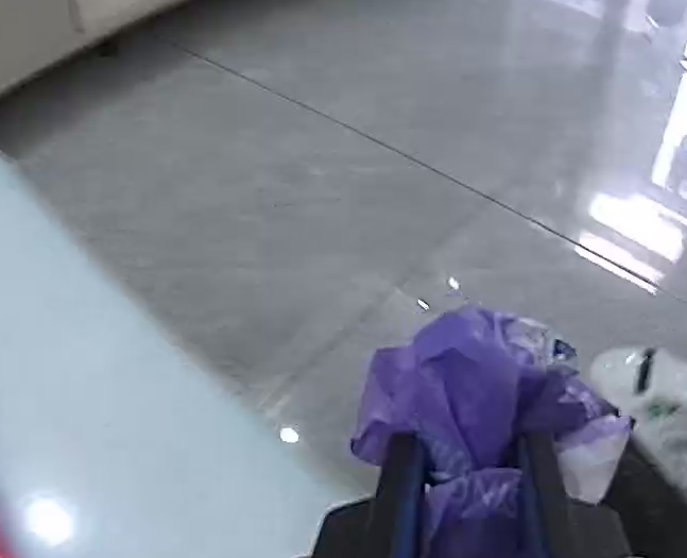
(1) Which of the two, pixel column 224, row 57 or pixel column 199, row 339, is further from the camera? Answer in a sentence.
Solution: From the camera's viewpoint, the farther of pixel column 224, row 57 and pixel column 199, row 339 is pixel column 224, row 57.
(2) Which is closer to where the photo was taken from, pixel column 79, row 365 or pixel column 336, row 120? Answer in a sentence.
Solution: Weighing pixel column 79, row 365 against pixel column 336, row 120 for camera distance, the nearer is pixel column 79, row 365.
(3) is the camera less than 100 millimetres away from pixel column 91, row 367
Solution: No
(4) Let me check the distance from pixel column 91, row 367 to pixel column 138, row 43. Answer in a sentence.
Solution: A straight line from pixel column 91, row 367 to pixel column 138, row 43 would be 1393 millimetres long.
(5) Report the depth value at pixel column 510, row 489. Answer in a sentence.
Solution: In this image, the depth of pixel column 510, row 489 is roughly 107 millimetres.
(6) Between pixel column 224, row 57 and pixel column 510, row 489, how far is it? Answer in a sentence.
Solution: As the crow flies, pixel column 510, row 489 to pixel column 224, row 57 is 1441 millimetres.
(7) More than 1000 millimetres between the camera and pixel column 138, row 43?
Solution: Yes
